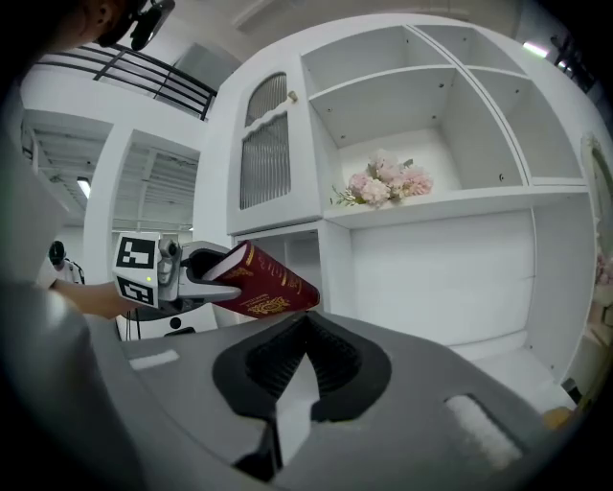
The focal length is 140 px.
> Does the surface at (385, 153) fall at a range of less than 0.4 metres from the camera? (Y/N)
Y
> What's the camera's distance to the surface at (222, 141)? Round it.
0.92 metres or so.
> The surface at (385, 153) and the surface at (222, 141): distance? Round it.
1.26 metres or so.
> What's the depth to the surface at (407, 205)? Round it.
I'd estimate 0.20 metres.
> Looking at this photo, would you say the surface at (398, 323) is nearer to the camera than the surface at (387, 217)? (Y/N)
N
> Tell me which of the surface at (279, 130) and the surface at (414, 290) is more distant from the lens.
The surface at (414, 290), by depth.
